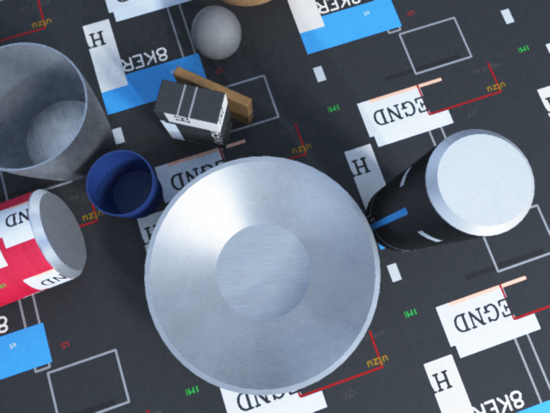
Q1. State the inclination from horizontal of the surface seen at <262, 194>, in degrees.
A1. 43 degrees.

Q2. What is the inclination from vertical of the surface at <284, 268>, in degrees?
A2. 90 degrees.

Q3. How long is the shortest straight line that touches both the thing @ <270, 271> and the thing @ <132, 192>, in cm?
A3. 1.3 cm.

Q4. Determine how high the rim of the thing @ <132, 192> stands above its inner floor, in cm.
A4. 3.8 cm.

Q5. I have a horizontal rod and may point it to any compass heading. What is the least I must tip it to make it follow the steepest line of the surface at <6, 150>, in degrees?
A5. 81 degrees.

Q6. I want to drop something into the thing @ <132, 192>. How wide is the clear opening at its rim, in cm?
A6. 4.5 cm.

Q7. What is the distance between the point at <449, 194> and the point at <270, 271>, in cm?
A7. 16.0 cm.

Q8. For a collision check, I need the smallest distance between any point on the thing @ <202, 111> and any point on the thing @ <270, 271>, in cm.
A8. 2.2 cm.

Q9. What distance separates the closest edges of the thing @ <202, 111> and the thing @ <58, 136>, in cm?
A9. 3.9 cm.

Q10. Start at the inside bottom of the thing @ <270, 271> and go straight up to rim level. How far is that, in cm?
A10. 3.8 cm.

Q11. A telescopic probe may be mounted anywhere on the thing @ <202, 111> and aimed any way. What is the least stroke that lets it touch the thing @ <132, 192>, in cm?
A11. 2.9 cm.

